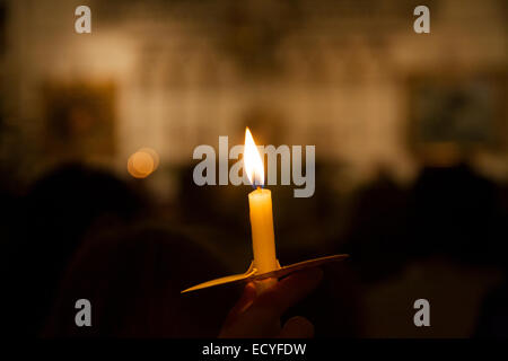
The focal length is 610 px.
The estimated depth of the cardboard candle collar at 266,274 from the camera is 30.6cm.
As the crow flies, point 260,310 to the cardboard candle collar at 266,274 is 3.0cm.
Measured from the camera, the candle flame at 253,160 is 33.3cm away.
